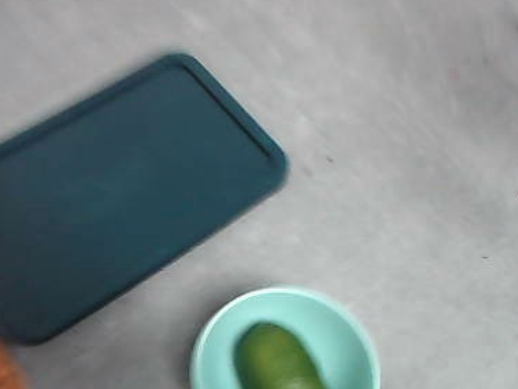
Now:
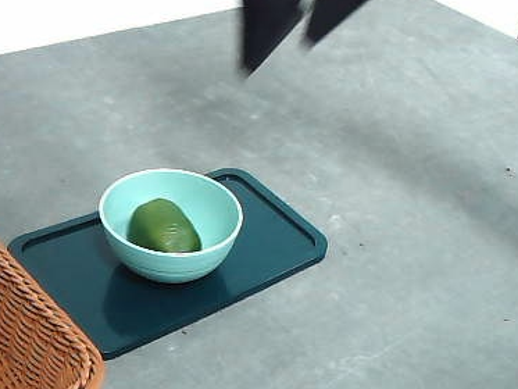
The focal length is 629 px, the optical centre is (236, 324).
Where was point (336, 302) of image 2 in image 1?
[296, 246]
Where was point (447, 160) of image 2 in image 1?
[446, 15]
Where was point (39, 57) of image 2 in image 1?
out of view
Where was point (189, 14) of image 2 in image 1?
out of view
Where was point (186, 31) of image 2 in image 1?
out of view
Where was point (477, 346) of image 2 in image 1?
[447, 295]
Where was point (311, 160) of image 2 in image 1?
[277, 28]
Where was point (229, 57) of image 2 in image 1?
out of view
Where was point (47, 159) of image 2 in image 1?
out of view
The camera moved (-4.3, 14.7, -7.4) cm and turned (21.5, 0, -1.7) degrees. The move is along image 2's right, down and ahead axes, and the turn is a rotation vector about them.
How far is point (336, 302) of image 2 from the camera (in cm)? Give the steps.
Same point in image 1: (296, 246)
Lens distortion: small
Without the rotation = (296, 246) rotated by (-21.5, 0, 1.7) degrees = (296, 488)
Parallax in y = 488 - 302 = 186 px
Pixels from centre = 488 - 324 = 164 px
Depth = (focal length * move down - pixels from centre * move ahead) / parallax = (629 * 14.7 - 164 * (-7.4)) / 186 = (9246.3 - (-1213.6)) / 186 = 10459.9 / 186 = 56.2 cm
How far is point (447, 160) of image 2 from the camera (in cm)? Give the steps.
Same point in image 1: (446, 15)
Lens distortion: small
Without the rotation = (446, 15) rotated by (-21.5, 0, 1.7) degrees = (430, 278)
Parallax in y = 278 - 160 = 118 px
Pixels from centre = 278 - 324 = -46 px
Depth = (focal length * move down - pixels from centre * move ahead) / parallax = (629 * 14.7 - (-46) * (-7.4)) / 118 = (9246.3 - 340.4) / 118 = 8905.9 / 118 = 75.5 cm
